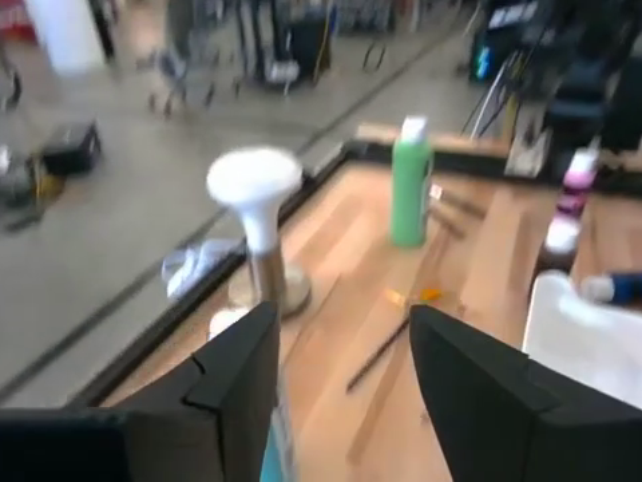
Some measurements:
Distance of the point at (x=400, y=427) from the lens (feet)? 1.1 feet
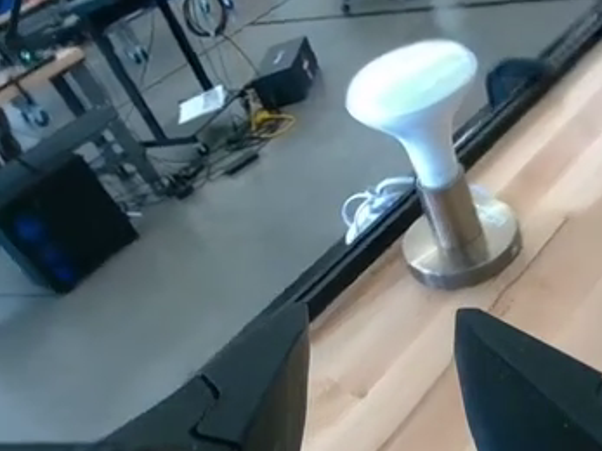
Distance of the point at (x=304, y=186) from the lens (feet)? 8.2 feet
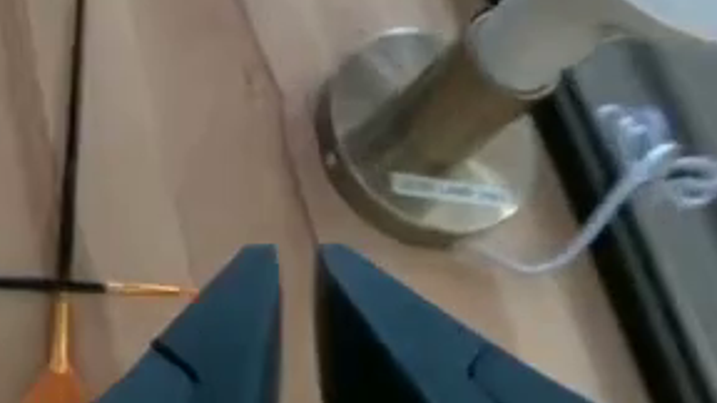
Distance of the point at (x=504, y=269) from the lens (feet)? 1.2 feet
